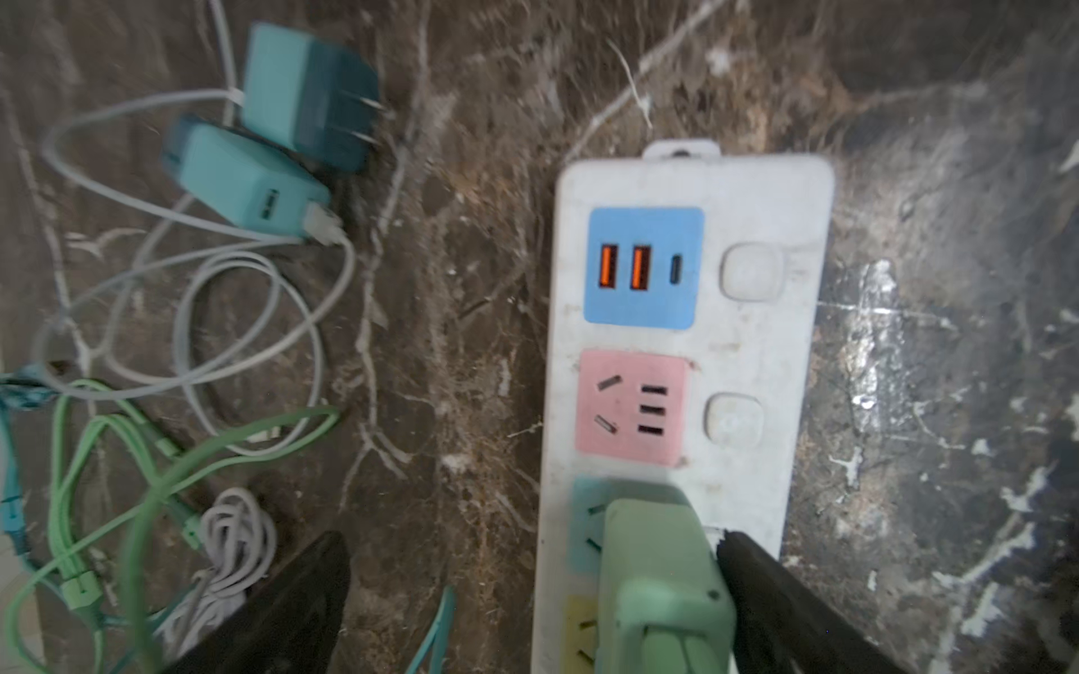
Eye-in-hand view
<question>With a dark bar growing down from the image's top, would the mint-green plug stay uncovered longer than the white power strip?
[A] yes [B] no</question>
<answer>[A]</answer>
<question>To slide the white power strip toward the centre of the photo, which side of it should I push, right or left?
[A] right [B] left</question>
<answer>[A]</answer>
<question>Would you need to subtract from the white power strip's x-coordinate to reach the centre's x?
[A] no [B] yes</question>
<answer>[B]</answer>
